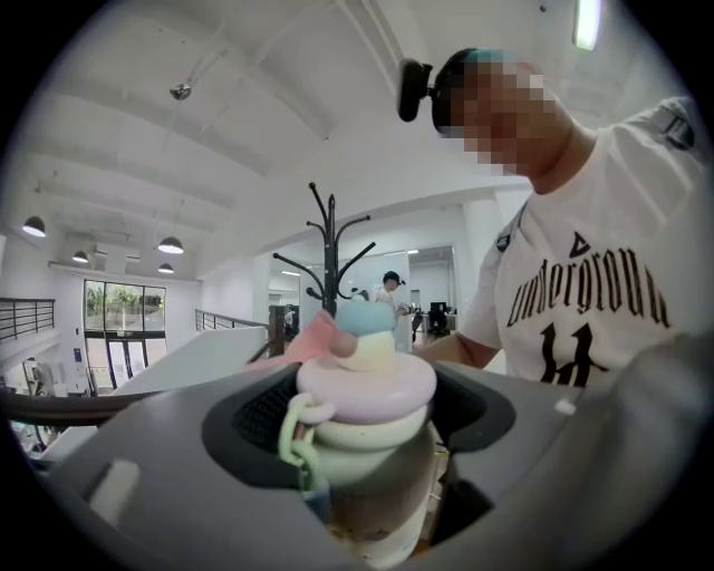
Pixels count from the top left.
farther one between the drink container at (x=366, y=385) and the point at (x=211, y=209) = The point at (x=211, y=209)
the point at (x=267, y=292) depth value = 2.9 metres
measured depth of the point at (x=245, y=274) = 2.9 metres
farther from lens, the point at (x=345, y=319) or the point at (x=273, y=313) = The point at (x=273, y=313)
